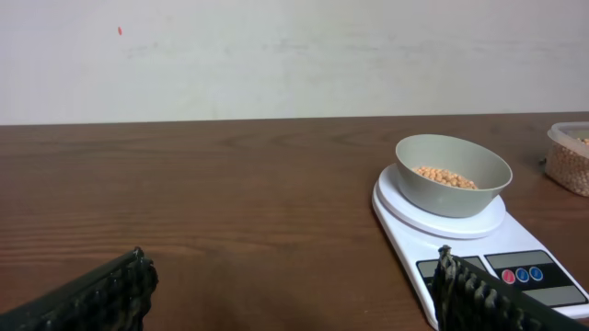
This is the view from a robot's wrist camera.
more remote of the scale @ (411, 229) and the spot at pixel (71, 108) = spot at pixel (71, 108)
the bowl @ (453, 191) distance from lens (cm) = 28
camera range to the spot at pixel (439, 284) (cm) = 10
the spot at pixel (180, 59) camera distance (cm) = 54
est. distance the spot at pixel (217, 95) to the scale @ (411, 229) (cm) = 43
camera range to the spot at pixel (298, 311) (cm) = 26
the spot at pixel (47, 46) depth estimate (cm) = 50
